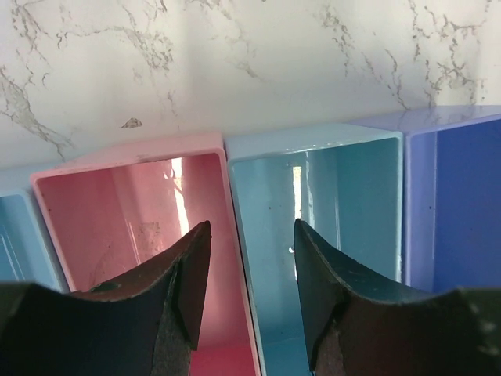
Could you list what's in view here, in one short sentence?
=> Several colourful open trays sit on a marbled white surface, with two dark gripper fingers in front.
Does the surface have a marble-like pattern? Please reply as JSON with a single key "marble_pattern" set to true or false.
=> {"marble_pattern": true}
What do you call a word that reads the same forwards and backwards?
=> A palindrome
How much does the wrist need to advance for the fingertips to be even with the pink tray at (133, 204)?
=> 1.4 inches more.
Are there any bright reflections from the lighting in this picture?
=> Yes, bright streaks inside the trays
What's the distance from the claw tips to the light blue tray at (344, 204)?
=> It's 3.2 inches.
